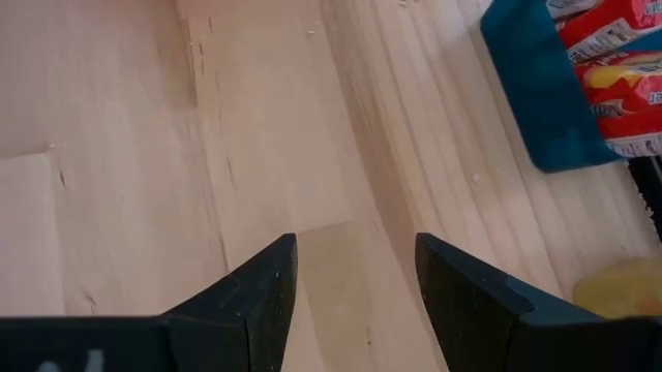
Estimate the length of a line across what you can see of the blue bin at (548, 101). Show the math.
True span ~ 5.9 cm
Opposite edges: (510, 103), (573, 72)
Span in pixels = sqrt((573 - 510)**2 + (103 - 72)**2) = 70 px
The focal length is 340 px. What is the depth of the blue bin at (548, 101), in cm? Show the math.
Depth = focal length * true span / span in pixels = 340 * 5.9 / 70 = 28.7 cm
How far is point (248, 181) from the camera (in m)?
0.234
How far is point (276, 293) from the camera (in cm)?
7.6
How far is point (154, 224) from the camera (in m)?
0.212
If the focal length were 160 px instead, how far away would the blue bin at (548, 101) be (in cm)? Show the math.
Depth = focal length * true span / span in pixels = 160 * 5.9 / 70 = 13.5 cm
